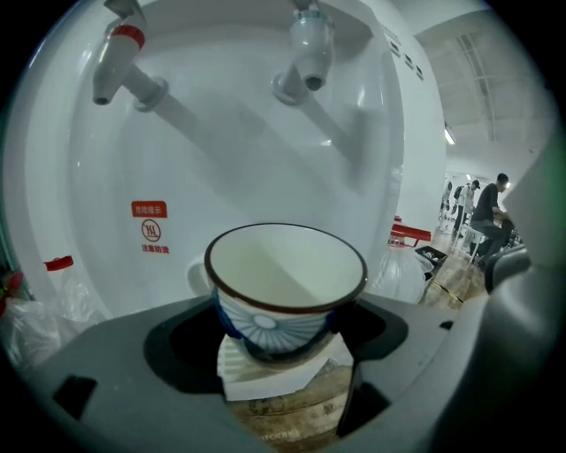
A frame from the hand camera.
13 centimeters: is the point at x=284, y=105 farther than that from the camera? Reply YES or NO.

NO

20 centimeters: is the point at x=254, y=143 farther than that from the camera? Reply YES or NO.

NO

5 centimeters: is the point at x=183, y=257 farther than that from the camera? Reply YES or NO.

YES

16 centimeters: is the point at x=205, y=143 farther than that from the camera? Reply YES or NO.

NO

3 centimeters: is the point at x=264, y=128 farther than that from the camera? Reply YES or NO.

YES

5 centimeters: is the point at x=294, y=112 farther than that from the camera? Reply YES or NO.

YES

